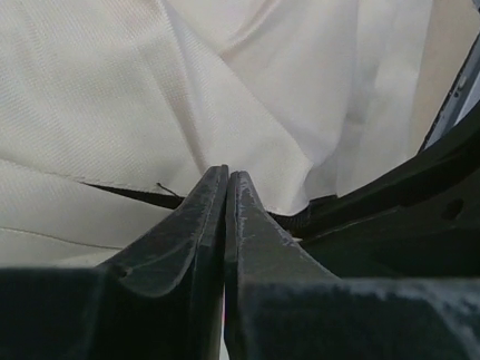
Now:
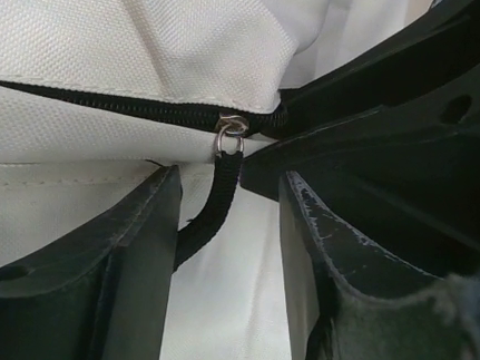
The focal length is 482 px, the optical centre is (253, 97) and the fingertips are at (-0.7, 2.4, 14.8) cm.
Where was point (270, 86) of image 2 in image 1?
[290, 193]
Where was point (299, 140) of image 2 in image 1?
[334, 233]
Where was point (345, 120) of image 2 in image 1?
[372, 217]
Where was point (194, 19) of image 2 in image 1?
[232, 141]
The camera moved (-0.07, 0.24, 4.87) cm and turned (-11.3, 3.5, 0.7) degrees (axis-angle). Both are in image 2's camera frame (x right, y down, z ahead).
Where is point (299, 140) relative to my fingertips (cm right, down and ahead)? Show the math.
Same point in image 1: (334, 233)
Lens distortion: small
With the camera's turn undone = (334, 233) rotated by (11.3, -3.5, -0.7) degrees = (303, 133)
Disparity in y = 133 - 140 = -7 px, too small to triangulate
Depth ≈ 15.1 cm
Right of the camera = (x - centre x) · depth / focal length = (299 - 253) · 15.1 / 482 = 1.4 cm
Down from the camera = (y - centre y) · depth / focal length = (140 - 97) · 15.1 / 482 = 1.3 cm
Offset = (right, down, depth) - fingertips = (1.4, 1.3, 15.1) - (-0.7, 2.4, 14.8) = (2.1, -1.1, 0.3) cm
Would closing now pinch that exact spot? maybe
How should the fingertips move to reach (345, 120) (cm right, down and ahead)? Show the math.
Same point in image 1: (372, 217)
Lens distortion: small
With the camera's turn undone = (372, 217) rotated by (11.3, -3.5, -0.7) degrees = (339, 117)
Disparity in x = 339 - 345 = -6 px, too small to triangulate
Depth ≈ 14.5 cm
Right of the camera = (x - centre x) · depth / focal length = (345 - 253) · 14.5 / 482 = 2.8 cm
Down from the camera = (y - centre y) · depth / focal length = (120 - 97) · 14.5 / 482 = 0.7 cm
Offset = (right, down, depth) - fingertips = (2.8, 0.7, 14.5) - (-0.7, 2.4, 14.8) = (3.5, -1.7, -0.3) cm
Would closing now pinch that exact spot? maybe
